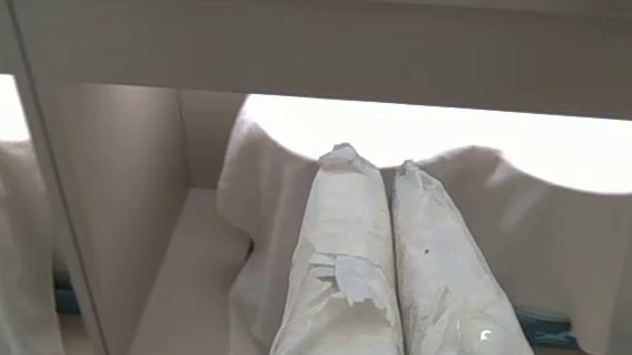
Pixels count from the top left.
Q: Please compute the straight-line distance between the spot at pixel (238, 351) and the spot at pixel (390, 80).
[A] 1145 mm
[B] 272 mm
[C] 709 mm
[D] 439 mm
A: D
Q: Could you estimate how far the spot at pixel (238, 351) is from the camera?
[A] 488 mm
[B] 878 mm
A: B
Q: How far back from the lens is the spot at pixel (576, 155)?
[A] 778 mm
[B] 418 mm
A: A
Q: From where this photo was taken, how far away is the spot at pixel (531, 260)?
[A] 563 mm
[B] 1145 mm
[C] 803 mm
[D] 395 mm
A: C
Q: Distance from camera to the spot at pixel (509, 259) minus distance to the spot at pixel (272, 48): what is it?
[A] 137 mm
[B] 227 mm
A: B
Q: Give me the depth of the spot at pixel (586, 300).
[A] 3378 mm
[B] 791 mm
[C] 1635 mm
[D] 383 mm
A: B
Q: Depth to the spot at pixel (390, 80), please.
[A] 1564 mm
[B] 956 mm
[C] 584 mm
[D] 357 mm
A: C
